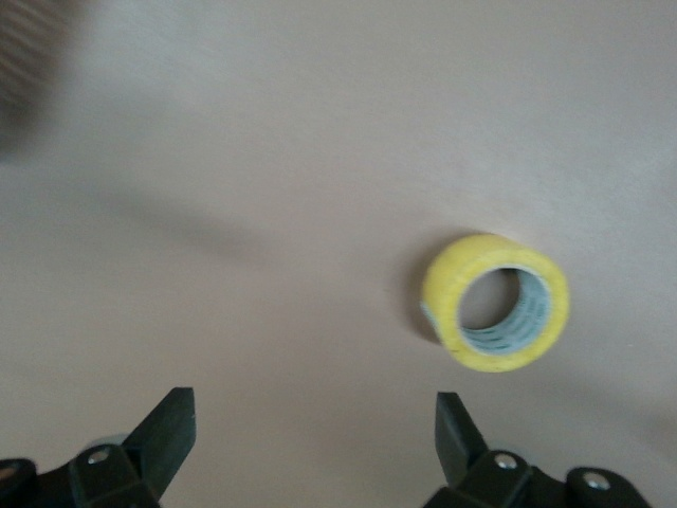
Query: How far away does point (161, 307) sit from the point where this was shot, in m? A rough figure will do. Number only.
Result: 0.36
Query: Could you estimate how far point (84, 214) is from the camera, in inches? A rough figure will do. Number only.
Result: 13
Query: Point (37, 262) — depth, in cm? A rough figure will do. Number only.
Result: 35
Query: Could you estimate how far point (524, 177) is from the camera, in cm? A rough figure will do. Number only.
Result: 35
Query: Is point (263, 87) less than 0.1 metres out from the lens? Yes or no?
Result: No
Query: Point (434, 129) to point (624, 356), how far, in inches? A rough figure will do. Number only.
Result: 12
